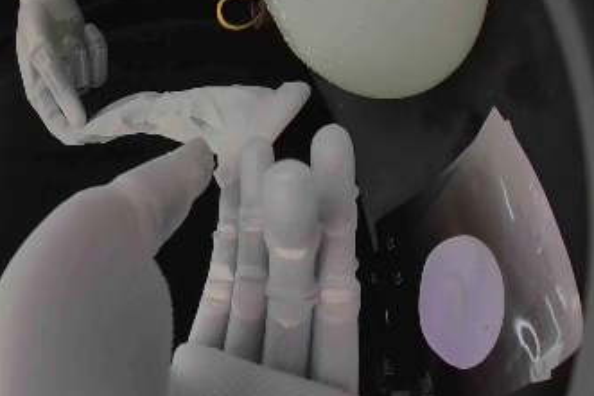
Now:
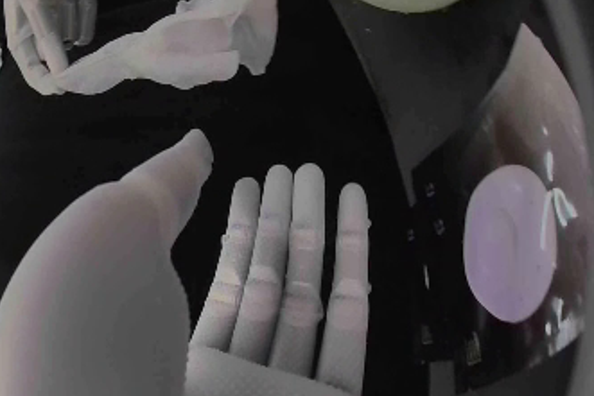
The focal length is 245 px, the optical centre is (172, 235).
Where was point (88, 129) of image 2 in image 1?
[66, 158]
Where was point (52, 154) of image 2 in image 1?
[30, 181]
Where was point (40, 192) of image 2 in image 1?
[18, 219]
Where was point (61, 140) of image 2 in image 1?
[39, 167]
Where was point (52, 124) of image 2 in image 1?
[31, 150]
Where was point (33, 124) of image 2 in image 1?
[11, 148]
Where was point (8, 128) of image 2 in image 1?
out of view
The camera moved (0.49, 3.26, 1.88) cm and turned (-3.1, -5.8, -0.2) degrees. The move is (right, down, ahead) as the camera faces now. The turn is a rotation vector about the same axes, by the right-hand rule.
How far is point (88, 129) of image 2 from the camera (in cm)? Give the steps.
Same point in image 1: (66, 158)
Lens distortion: too large to triangulate
Depth ~ 75.8 cm
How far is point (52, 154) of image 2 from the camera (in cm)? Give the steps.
Same point in image 1: (30, 181)
Lens distortion: too large to triangulate
Depth ~ 78.4 cm
